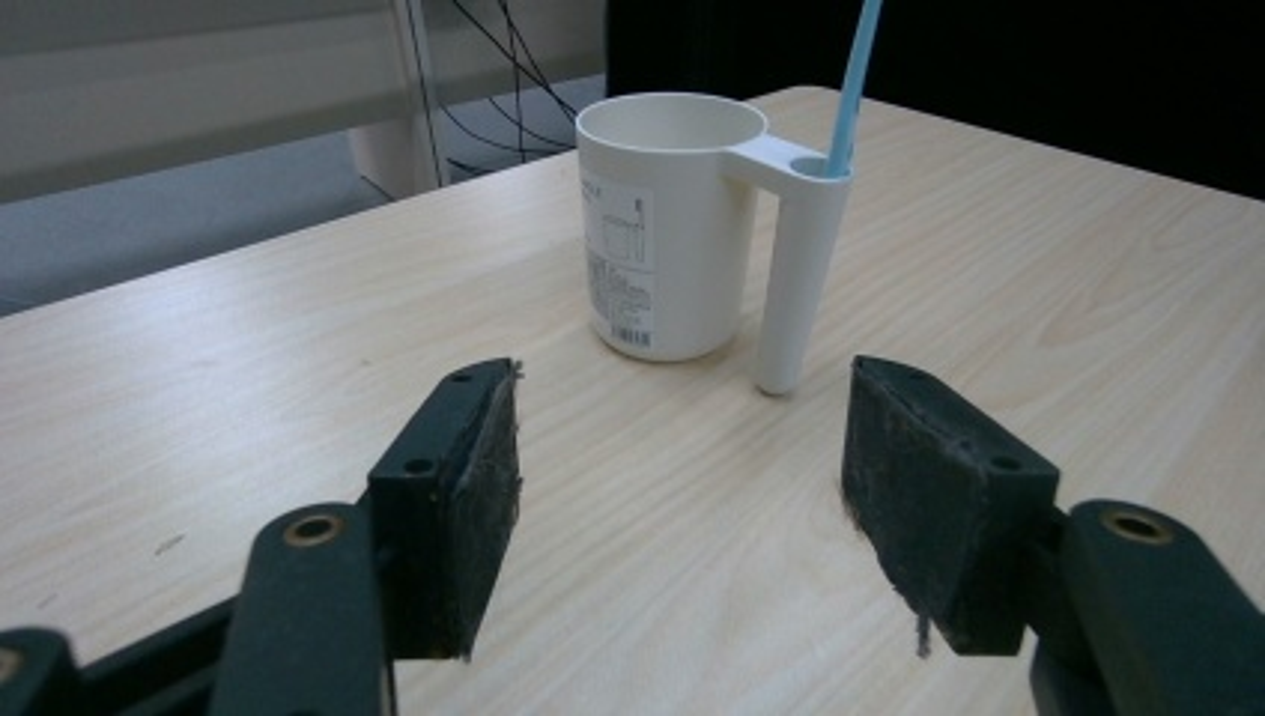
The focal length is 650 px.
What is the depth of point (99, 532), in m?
0.213
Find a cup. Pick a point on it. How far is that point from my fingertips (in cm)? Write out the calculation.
Where the fingertips would meet: at (687, 401), depth: about 11.4 cm
Cup: at (666, 225), depth: about 24.1 cm
Forward = object depth - fingertip depth = 24.1 - 11.4 = 12.7 cm
Right of the fingertips: about 0.3 cm
Down from the fingertips: about -5.7 cm
Distance = sqrt(forward^2 + right^2 + down^2) = sqrt(12.7^2 + 0.3^2 + (-5.7)^2) = 13.9 cm
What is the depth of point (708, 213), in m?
0.240
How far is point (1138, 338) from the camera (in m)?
0.308
